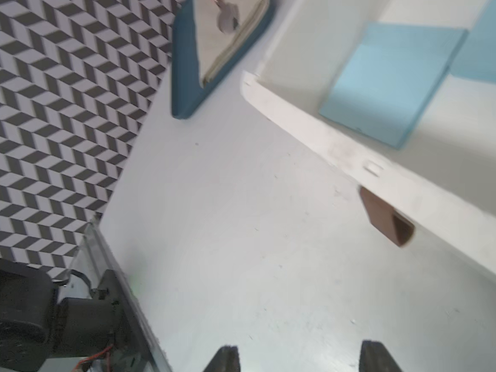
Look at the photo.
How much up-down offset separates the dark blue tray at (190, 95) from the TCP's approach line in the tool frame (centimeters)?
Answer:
1.7 cm up
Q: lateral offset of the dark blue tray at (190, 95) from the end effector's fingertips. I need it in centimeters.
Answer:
13.9 cm to the left
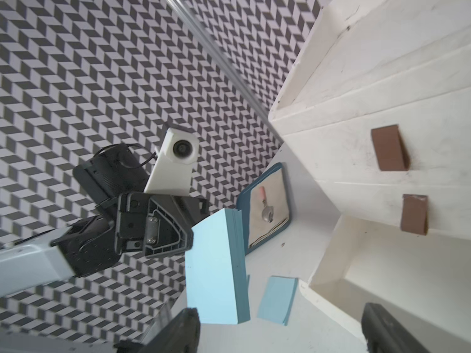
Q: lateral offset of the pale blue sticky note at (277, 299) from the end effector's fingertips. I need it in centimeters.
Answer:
1.9 cm to the right
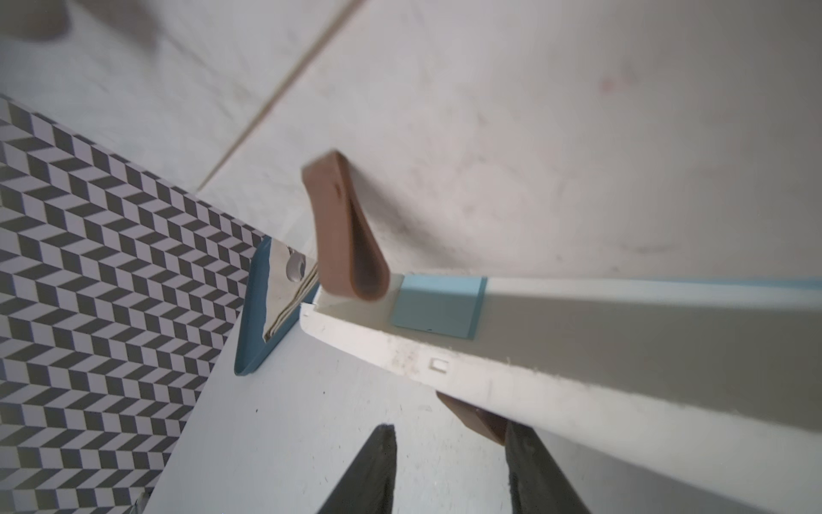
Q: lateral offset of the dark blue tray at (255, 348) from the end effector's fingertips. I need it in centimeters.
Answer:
24.5 cm to the left
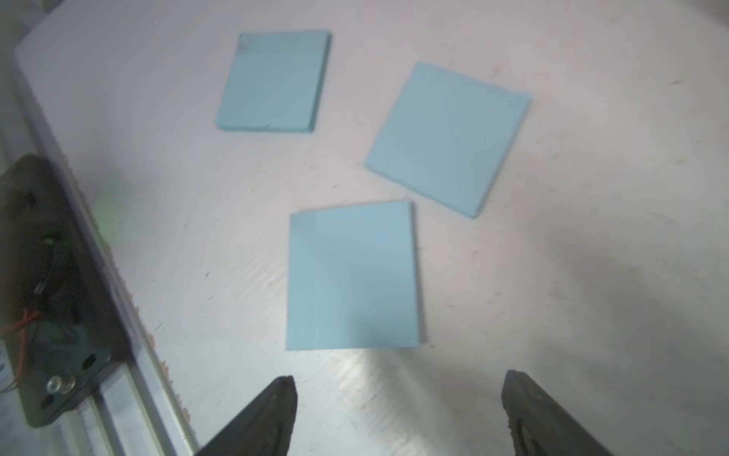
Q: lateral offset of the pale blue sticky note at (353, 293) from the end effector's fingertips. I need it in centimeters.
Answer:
1.8 cm to the left
